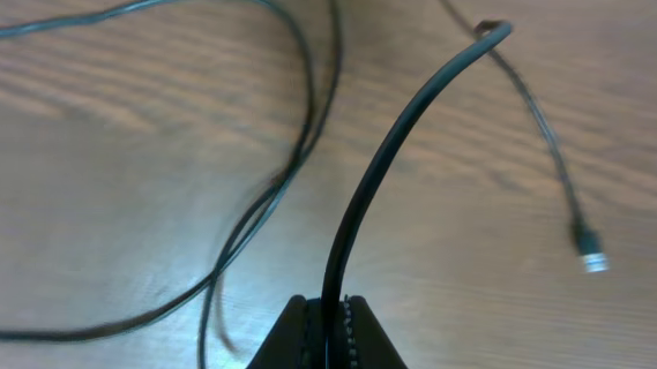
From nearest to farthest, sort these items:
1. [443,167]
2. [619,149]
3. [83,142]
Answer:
[83,142] < [443,167] < [619,149]

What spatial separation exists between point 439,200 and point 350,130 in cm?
8.5

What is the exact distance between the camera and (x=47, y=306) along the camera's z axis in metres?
0.245

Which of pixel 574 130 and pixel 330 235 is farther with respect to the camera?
pixel 574 130

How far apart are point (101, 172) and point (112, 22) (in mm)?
99

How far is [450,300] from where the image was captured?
0.939 ft

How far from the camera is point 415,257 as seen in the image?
281 millimetres

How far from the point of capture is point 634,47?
30.2cm

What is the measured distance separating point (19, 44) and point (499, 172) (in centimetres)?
34.3

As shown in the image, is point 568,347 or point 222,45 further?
point 568,347

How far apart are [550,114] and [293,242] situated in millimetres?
222

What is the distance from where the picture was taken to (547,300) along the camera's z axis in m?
0.299

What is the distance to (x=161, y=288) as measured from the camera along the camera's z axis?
255mm

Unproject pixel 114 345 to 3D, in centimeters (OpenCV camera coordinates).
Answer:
(-14.5, 10.9, 25.2)

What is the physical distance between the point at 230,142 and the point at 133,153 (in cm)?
6.4

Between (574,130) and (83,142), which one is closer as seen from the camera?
(83,142)

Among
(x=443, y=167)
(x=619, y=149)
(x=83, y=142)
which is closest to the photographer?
(x=83, y=142)

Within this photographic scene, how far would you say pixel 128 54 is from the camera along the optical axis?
247 mm

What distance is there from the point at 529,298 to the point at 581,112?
15.4 centimetres

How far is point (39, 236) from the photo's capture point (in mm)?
243

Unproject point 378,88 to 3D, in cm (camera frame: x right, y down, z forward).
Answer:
(3.6, -7.0, 27.2)

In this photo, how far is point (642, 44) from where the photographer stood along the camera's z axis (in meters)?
0.302

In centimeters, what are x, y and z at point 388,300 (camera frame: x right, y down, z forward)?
(4.5, 8.6, 27.9)
